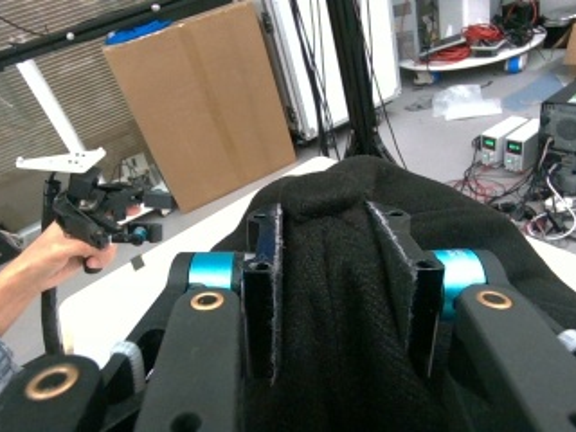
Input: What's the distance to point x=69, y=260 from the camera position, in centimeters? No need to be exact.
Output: 45 cm
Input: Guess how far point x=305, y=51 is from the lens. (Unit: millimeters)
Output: 1298 mm
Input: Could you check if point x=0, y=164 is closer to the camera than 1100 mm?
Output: no
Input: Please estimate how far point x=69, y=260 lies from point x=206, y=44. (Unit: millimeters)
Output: 1564 mm
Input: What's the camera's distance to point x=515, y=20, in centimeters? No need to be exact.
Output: 271 cm
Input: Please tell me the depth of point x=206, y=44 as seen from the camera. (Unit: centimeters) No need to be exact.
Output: 177 cm
